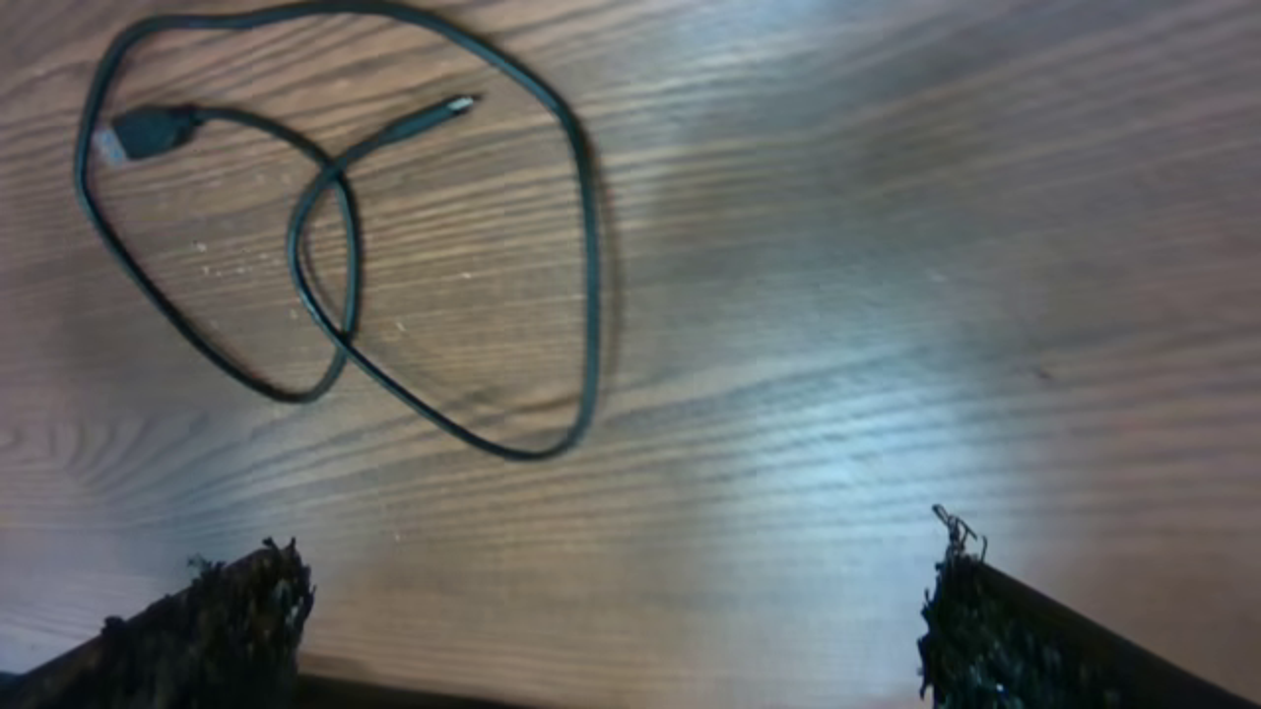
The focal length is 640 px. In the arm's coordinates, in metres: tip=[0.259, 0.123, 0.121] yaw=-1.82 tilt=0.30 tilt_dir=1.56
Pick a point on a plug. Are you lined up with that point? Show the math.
Plug: at (150, 128)
Where the gripper would land: (743, 276)
Error right in the image ~ -0.224 m
Error up in the image ~ 0.036 m
Image right, in the arm's axes = (cos(yaw), sin(yaw)) = (cos(-1.82), sin(-1.82)) = (-0.247, -0.969)
Image up, in the arm's axes = (-sin(yaw), cos(yaw)) = (0.969, -0.247)
Move = error right * image right + error up * image up = -0.224 * (-0.247, -0.969) + 0.036 * (0.969, -0.247) = (0.090, 0.208) m
Target = tip + move = (0.259, 0.123) + (0.090, 0.208) = (0.349, 0.331) m
Distance to move = sqrt(0.090**2 + 0.208**2) = 0.227 m
Lined up (within 0.02 m)? 0.227 >= 0.02, so no
